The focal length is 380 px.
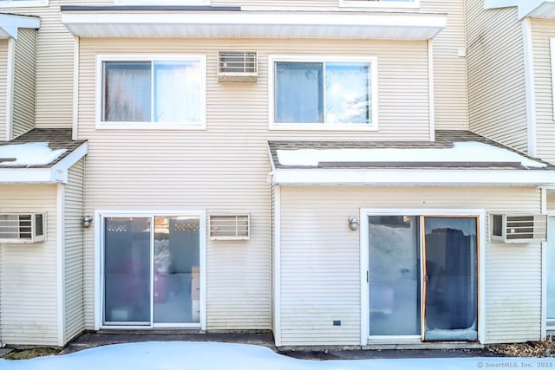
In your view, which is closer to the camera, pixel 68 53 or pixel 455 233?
pixel 455 233

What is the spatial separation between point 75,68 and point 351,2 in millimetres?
5219

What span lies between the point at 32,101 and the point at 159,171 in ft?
10.7

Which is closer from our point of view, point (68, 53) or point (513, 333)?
point (513, 333)

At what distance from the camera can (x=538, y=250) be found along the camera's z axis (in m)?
6.07

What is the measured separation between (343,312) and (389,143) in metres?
3.00

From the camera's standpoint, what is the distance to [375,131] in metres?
6.89

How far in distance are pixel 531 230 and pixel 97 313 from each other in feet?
23.4

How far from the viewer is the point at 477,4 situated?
788cm

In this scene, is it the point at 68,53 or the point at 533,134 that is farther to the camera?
the point at 68,53

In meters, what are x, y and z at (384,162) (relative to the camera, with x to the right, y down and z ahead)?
(1.60, -0.34, 5.70)

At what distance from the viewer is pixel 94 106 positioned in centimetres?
667

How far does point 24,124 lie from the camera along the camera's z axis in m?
7.34

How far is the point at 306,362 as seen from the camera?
521cm

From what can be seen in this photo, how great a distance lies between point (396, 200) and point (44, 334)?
5.76m

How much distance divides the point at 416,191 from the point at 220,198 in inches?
126

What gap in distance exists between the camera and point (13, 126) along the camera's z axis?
7066mm

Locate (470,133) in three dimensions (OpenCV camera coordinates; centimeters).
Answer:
(404, -109, 801)

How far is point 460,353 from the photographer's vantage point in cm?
571

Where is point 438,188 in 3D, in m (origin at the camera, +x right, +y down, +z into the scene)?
(2.51, 0.05, 5.97)

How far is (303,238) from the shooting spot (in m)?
5.87
